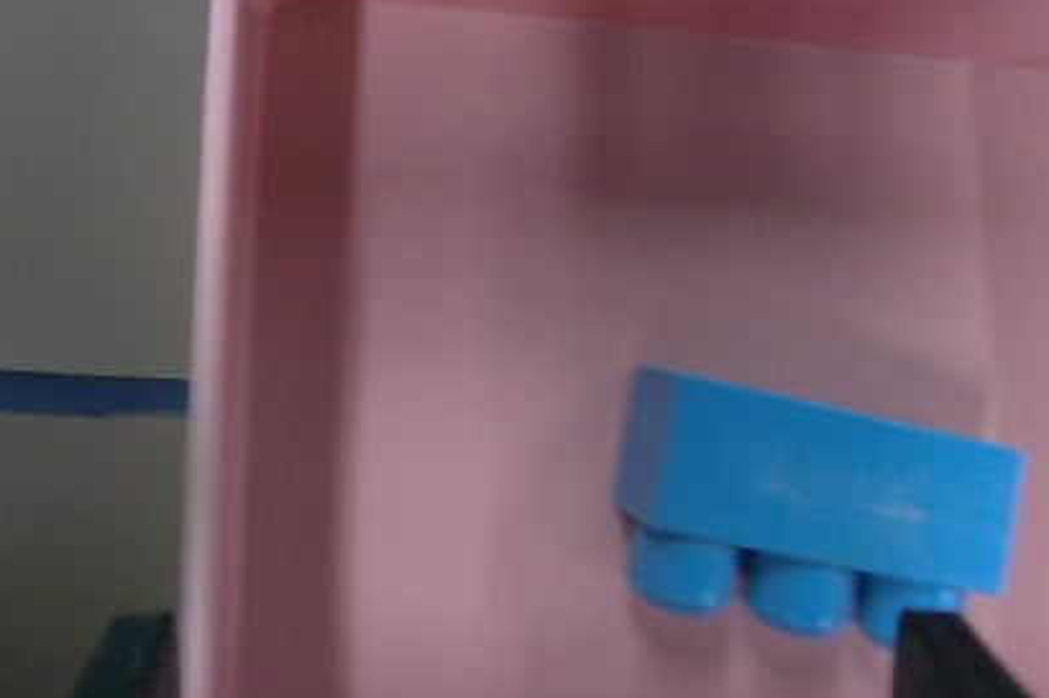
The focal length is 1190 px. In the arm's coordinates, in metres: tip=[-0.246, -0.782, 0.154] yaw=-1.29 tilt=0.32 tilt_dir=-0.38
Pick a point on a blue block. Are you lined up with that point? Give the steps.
Blue block: pixel (871, 517)
Spot straight below the gripper: (388, 506)
Error right in the image: about 0.116 m
Error up in the image: about -0.004 m
Image right, in the arm's axes = (cos(yaw), sin(yaw)) = (cos(-1.29), sin(-1.29)) = (0.277, -0.961)
Image up, in the arm's axes = (-sin(yaw), cos(yaw)) = (0.961, 0.277)
Move = error right * image right + error up * image up = 0.116 * (0.277, -0.961) + (-0.004) * (0.961, 0.277) = (0.028, -0.113) m
New position = tip + move = (-0.246, -0.782) + (0.028, -0.113) = (-0.218, -0.895) m
Length of the move = sqrt(0.028^2 + (-0.113)^2) = 0.116 m
Lined up (within 0.02 m)? 0.116 >= 0.02, so no
